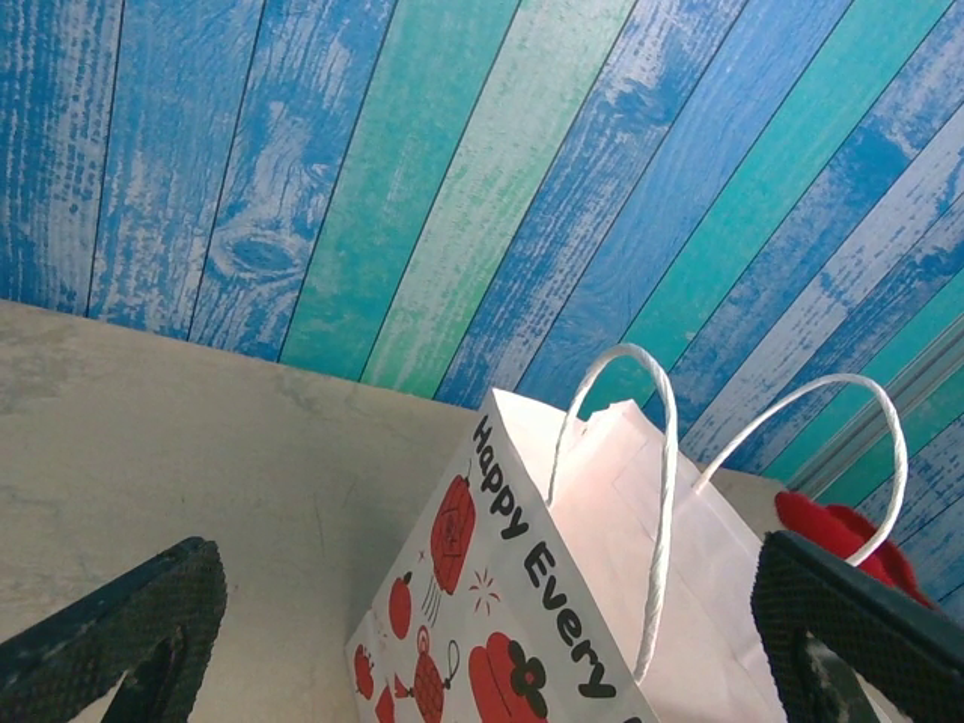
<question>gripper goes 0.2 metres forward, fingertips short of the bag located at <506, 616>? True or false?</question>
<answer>false</answer>
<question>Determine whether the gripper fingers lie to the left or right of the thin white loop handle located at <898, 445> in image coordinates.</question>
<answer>left</answer>
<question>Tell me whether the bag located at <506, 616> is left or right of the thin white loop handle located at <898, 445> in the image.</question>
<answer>left</answer>
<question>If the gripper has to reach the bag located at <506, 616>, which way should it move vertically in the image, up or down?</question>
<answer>down</answer>
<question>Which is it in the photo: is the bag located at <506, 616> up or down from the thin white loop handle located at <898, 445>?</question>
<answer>down</answer>
